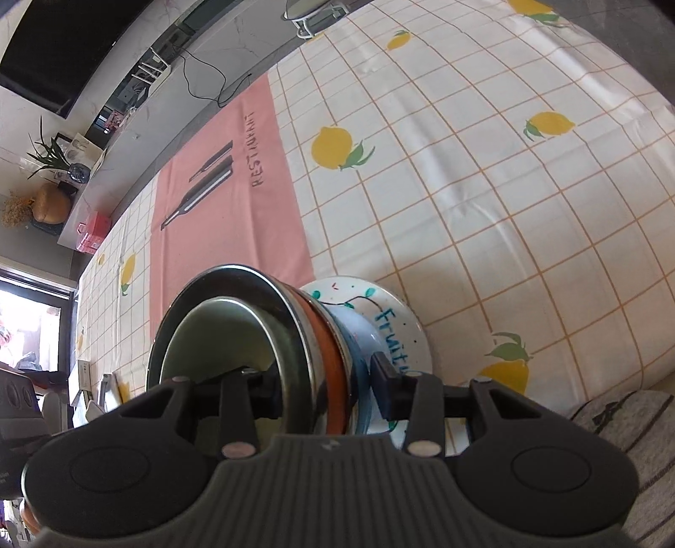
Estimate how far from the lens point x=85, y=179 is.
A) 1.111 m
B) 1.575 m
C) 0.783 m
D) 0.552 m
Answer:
B) 1.575 m
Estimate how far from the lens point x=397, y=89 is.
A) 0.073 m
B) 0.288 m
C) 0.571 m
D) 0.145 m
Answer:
B) 0.288 m
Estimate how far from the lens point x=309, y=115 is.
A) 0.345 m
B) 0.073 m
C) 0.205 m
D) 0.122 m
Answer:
A) 0.345 m
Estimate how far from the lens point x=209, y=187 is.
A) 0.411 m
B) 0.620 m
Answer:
A) 0.411 m
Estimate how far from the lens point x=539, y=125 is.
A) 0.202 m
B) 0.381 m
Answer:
A) 0.202 m
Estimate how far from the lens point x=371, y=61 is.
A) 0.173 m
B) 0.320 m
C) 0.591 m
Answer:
B) 0.320 m
